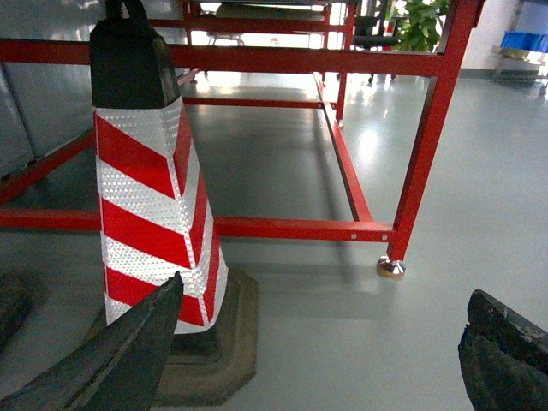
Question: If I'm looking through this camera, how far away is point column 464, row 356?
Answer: roughly 9.0 cm

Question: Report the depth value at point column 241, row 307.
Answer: roughly 79.5 cm

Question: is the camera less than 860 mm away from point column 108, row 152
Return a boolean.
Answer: true

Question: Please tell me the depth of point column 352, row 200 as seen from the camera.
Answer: roughly 102.5 cm

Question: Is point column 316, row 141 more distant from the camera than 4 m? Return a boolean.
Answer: false

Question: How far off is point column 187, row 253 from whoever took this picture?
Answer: roughly 57.1 cm

